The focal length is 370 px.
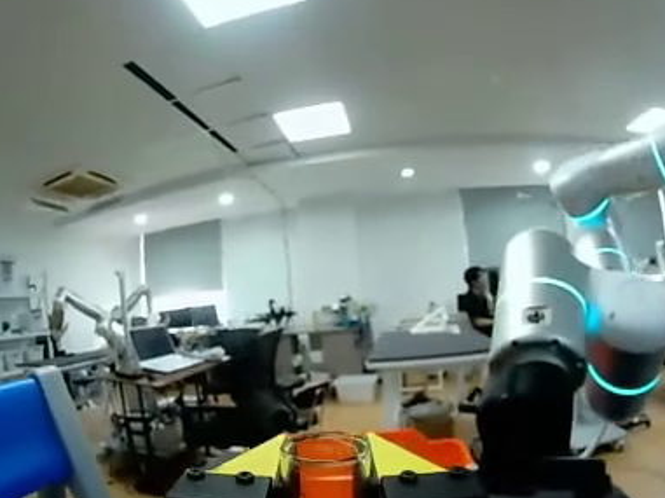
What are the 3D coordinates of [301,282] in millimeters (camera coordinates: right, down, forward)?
(-453, 479, 5352)

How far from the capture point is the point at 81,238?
4634mm

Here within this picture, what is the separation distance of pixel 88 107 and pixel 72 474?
2885 mm

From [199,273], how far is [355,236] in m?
2.525

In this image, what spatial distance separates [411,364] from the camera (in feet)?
5.403

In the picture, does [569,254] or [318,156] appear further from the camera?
[318,156]

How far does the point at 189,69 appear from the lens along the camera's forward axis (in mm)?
2135

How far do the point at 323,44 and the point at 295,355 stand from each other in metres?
3.193

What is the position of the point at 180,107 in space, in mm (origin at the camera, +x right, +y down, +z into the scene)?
(-1158, -1135, 2579)

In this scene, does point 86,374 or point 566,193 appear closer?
point 566,193

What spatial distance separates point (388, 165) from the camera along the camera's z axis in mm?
4245

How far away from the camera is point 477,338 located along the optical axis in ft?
6.701

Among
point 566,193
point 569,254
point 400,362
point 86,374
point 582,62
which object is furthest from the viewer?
point 86,374

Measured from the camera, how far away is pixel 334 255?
5.322 metres

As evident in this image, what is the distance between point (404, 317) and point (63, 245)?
4973 millimetres

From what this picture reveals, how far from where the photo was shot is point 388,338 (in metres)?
2.502

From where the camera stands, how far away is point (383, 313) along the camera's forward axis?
16.658 feet

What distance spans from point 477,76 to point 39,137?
11.626ft

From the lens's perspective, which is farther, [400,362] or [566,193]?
[400,362]

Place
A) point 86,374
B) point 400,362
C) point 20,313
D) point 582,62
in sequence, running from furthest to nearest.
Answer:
point 86,374 > point 20,313 > point 582,62 > point 400,362

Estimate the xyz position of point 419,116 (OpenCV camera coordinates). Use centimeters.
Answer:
(80.6, -125.4, 325.3)

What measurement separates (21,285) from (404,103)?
4680 mm

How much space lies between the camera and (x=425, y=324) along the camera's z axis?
277.9 cm
